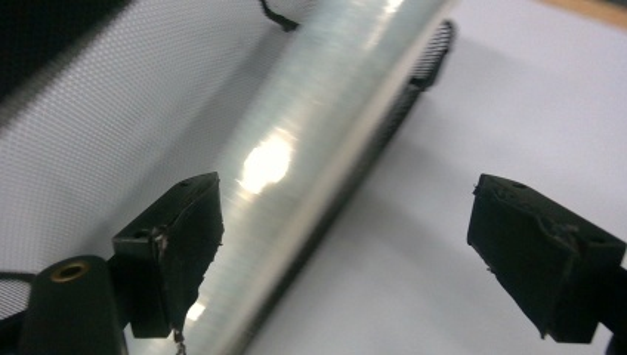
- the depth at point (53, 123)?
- About 26.3 centimeters from the camera.
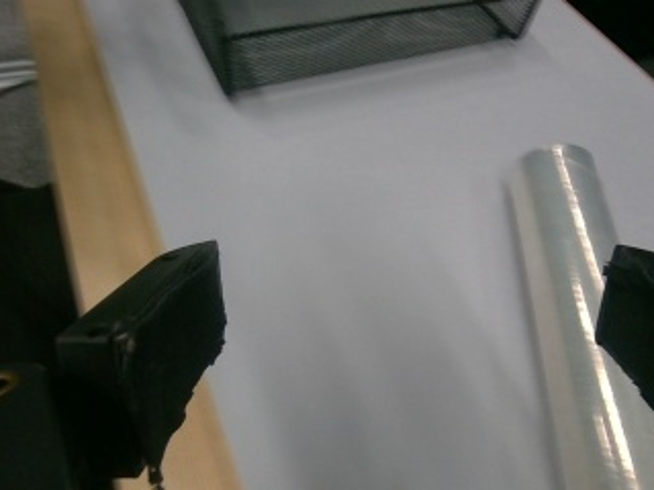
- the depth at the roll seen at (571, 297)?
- About 24.2 centimeters from the camera.
